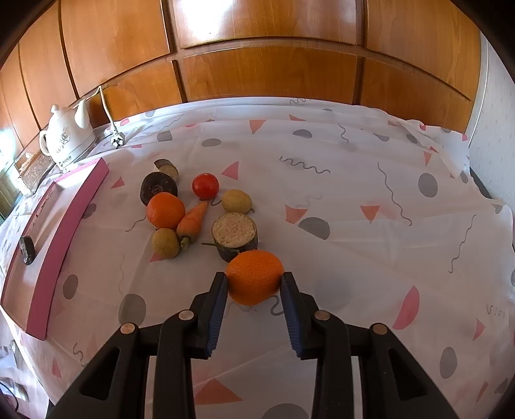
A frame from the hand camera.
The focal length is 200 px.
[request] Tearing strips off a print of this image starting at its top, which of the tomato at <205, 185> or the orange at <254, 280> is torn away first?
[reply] the tomato
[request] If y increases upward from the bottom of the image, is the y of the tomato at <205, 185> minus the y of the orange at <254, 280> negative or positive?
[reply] positive
